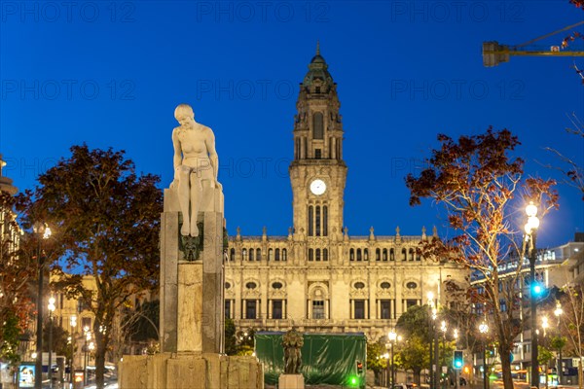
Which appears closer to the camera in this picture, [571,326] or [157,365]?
[157,365]

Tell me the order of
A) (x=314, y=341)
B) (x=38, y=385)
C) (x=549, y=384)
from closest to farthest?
(x=38, y=385)
(x=314, y=341)
(x=549, y=384)

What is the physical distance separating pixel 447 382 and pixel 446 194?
33.0m

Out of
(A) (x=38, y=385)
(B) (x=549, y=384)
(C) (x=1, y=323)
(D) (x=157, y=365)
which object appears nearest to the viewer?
(D) (x=157, y=365)

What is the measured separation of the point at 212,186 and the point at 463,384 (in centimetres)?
5995

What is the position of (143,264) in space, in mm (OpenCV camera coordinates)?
(-5678, 2662, 38719)

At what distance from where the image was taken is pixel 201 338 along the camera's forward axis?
19.5m

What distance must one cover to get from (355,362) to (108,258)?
64.4ft

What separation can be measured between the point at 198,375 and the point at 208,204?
341cm

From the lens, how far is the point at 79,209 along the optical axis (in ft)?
125

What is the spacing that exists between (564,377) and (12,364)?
151 feet

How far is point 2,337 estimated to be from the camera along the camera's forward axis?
136 feet

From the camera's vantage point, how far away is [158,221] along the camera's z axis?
39906mm

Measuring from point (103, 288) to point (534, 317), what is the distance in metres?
17.5

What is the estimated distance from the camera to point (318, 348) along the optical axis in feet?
177

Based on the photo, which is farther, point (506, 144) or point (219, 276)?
point (506, 144)

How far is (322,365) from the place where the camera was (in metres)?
54.0

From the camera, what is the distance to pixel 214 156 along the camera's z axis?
67.3 ft

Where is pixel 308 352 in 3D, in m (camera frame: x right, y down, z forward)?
(0.86, 8.47, 54.22)

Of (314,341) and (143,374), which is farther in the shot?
(314,341)

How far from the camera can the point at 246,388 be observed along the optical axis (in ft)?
61.6

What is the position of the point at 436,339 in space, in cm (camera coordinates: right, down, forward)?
(697, 702, 4881)

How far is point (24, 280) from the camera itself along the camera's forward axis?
38.6m
